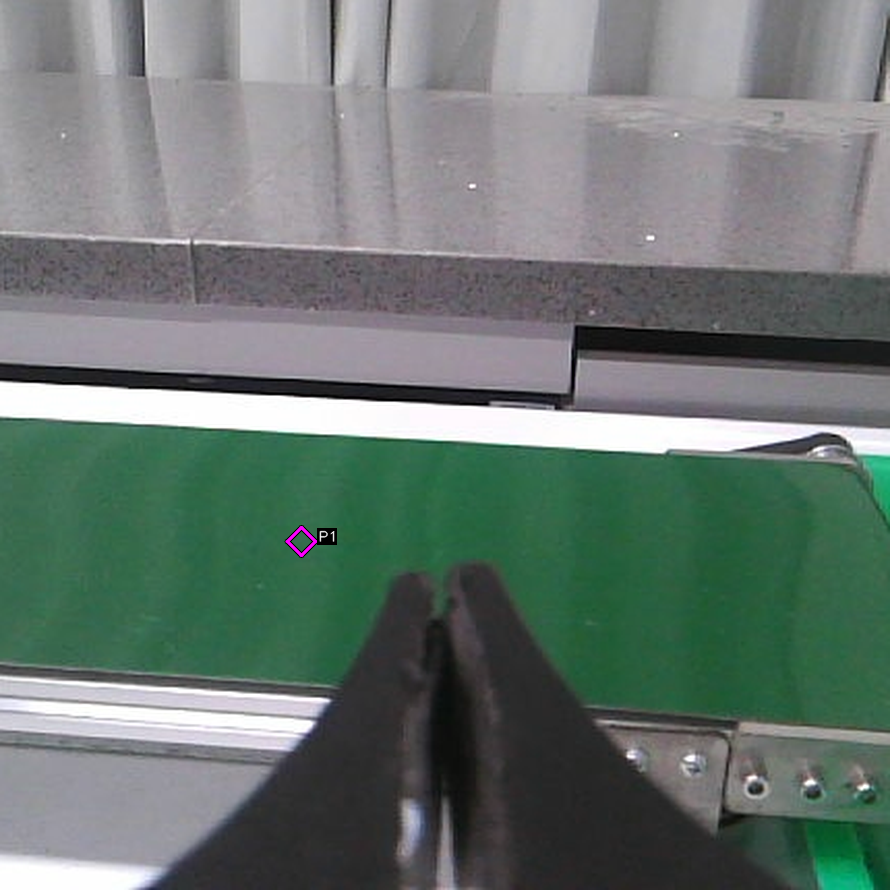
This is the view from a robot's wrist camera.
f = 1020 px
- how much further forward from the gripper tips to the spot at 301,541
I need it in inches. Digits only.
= 8.3
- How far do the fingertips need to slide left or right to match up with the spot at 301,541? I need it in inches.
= left: 2.0
